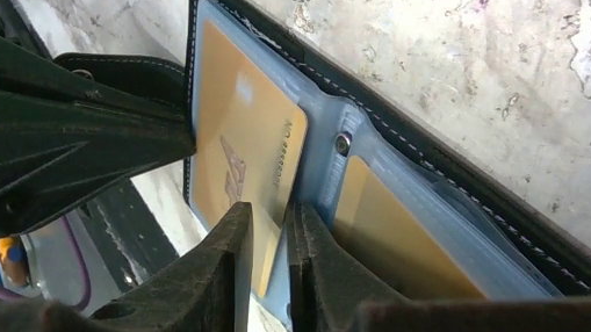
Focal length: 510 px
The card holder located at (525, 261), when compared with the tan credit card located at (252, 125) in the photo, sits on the right.
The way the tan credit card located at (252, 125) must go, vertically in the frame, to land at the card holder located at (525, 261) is down.
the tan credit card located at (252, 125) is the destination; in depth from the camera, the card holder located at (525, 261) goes farther
